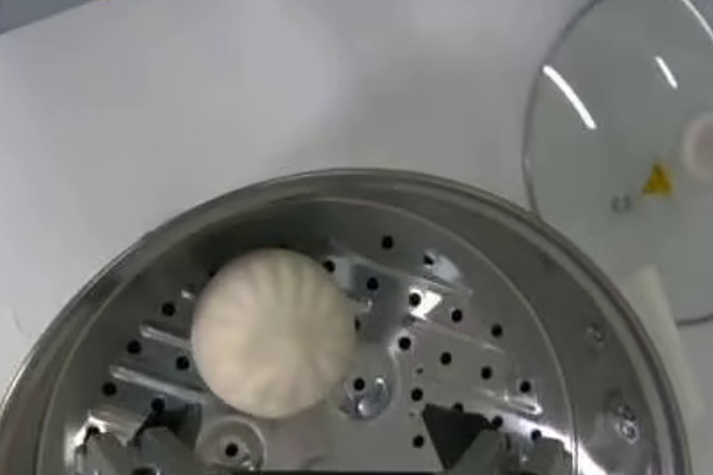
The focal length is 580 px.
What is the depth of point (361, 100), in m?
0.45
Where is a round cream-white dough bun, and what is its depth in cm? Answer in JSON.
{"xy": [271, 331], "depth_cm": 24.6}
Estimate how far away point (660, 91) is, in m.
0.48
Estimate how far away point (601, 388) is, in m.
0.29
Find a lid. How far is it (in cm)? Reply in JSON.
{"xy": [681, 48], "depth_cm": 48.5}
